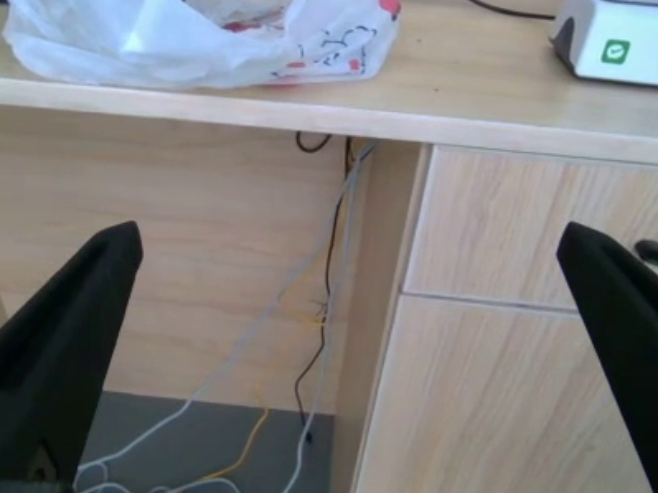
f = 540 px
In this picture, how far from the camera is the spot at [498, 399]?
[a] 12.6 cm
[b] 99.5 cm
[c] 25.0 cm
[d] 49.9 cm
[d] 49.9 cm

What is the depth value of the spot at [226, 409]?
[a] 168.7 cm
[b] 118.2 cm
[b] 118.2 cm

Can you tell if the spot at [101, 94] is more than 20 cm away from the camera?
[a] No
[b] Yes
[b] Yes

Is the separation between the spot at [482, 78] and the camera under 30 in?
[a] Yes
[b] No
[a] Yes

